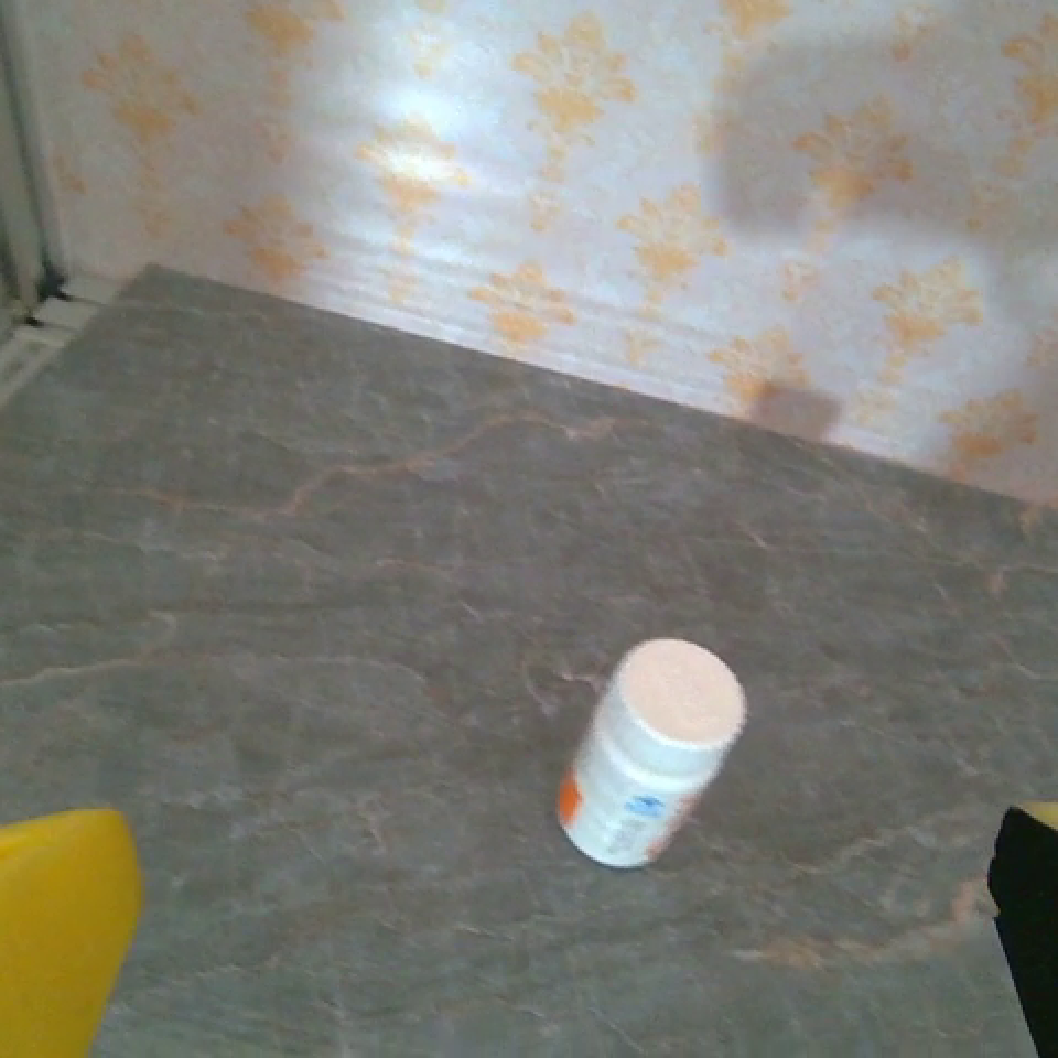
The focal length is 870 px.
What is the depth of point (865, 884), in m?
0.326
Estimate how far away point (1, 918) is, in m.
0.074
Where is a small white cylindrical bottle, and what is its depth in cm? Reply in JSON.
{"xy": [671, 715], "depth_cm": 26.1}
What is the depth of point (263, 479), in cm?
40.7
